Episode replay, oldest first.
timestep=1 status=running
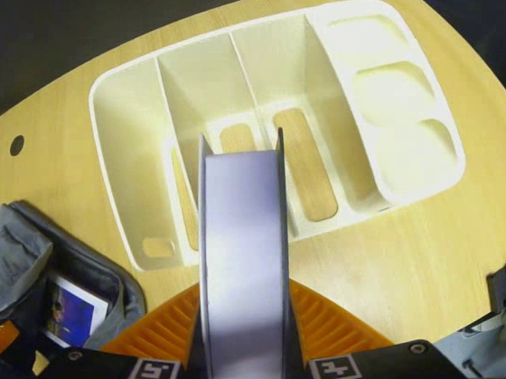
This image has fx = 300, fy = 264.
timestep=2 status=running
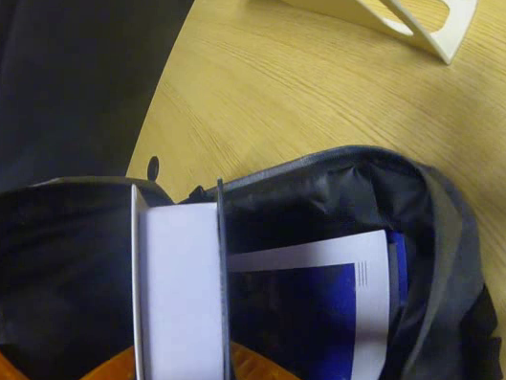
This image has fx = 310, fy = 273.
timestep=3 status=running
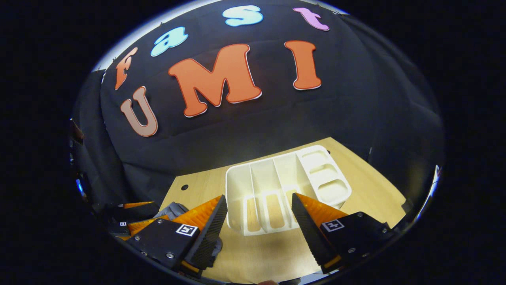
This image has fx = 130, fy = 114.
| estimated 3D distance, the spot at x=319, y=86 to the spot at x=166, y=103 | 70 cm |
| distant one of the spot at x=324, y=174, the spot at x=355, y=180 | The spot at x=355, y=180 |
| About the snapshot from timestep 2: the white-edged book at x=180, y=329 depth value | 10 cm |
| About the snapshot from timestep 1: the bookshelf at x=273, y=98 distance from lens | 39 cm |
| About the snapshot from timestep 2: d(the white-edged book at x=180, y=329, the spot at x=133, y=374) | 3 cm |
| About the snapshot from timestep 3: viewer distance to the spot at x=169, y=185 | 66 cm |
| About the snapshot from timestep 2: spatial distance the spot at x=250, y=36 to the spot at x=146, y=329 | 38 cm |
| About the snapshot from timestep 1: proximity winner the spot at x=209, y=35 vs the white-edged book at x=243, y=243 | The white-edged book at x=243, y=243 |
